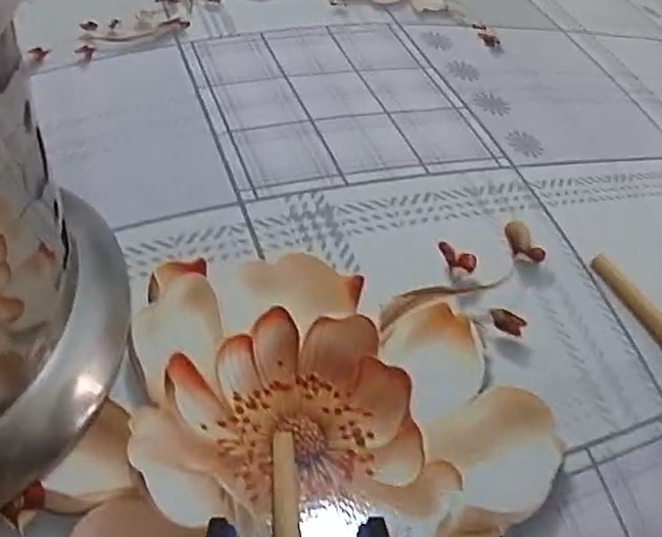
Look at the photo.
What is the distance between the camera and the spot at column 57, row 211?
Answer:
Roughly 13 centimetres.
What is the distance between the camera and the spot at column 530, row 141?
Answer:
Roughly 23 centimetres.
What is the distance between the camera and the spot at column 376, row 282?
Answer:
Roughly 17 centimetres.
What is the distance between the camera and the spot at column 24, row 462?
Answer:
Roughly 12 centimetres.
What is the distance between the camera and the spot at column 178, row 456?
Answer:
Roughly 13 centimetres.
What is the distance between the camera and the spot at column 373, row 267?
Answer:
Roughly 18 centimetres.
